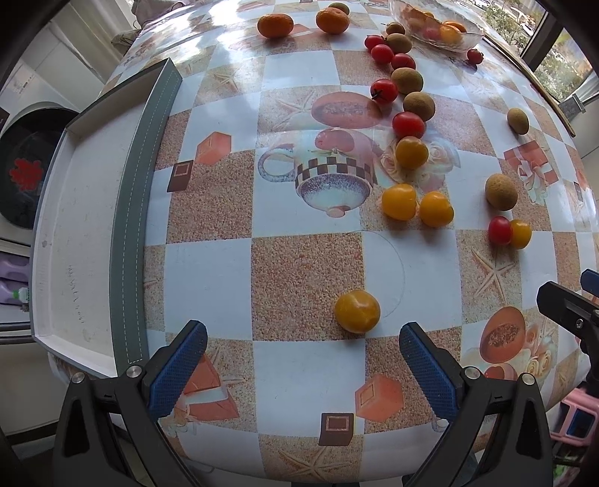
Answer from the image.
### Give me the range from the camera to point 229,358. Report lengths in centimetres.
The camera is 12.8 centimetres from point 229,358.

### Find the depth of point 267,278. Report lengths in centimetres.
13.4 centimetres.

### Along the viewing direction, how far away is point 387,323 in centimetres?
Approximately 12.3 centimetres.

### If I'm looking through this camera, how far away is point 200,245 in centimetres?
14.1 centimetres from the camera.

